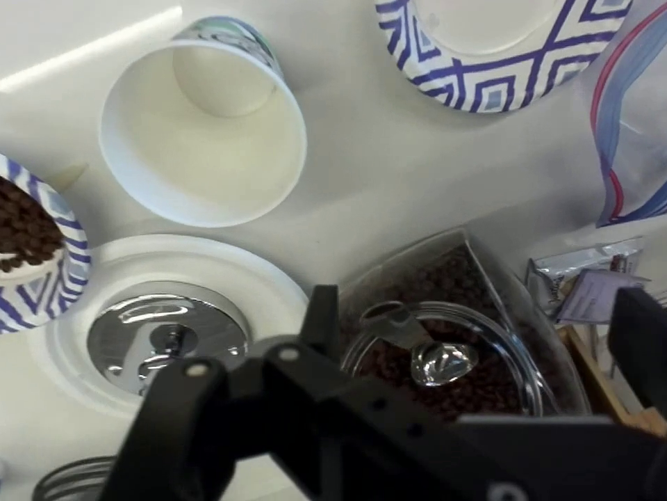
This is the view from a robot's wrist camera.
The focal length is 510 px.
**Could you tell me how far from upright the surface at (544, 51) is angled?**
around 34°

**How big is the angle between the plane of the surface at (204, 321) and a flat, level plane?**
around 5°

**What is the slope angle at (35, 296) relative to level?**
around 64°

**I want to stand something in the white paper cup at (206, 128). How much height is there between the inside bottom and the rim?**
around 109mm

